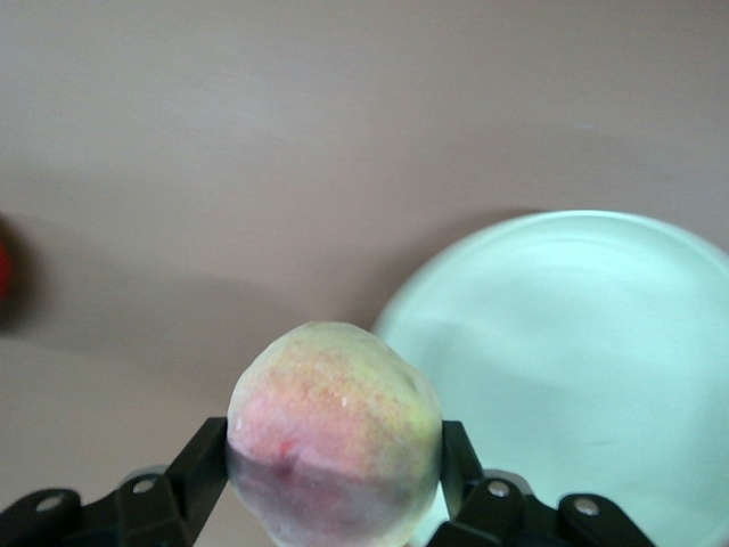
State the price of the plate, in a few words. Can't tell from the photo.
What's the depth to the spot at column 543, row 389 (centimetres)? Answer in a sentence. From the lens, the spot at column 543, row 389 is about 25.7 centimetres away.
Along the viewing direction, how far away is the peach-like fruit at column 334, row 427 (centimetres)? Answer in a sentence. The distance between the lens and the peach-like fruit at column 334, row 427 is 12.5 centimetres.
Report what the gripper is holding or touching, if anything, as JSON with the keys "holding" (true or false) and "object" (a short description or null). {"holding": true, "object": "peach-like fruit with pink, yellow and greenish skin"}
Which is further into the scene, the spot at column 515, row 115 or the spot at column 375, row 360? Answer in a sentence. Between the spot at column 515, row 115 and the spot at column 375, row 360, the one lying at greater depth is the spot at column 515, row 115.
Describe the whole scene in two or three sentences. A black two-fingered gripper holds a round, peach-like fruit with pink, yellow and greenish skin above a plain beige-grey surface. Behind it on the right is a pale mint-green round plate or shallow dish. Part of a blurry red object shows at the left edge.
